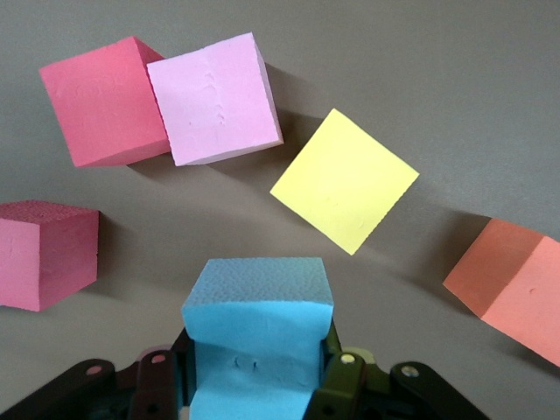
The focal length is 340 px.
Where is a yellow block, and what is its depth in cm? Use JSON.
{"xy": [343, 183], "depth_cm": 19.3}
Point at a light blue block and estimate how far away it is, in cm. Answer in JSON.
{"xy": [257, 314], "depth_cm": 12.6}
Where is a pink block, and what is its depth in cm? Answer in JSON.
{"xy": [47, 238], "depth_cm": 21.9}
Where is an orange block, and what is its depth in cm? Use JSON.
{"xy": [506, 277], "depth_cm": 20.2}
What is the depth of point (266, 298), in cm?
12.7
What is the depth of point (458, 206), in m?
0.250
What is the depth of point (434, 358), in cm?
27.1
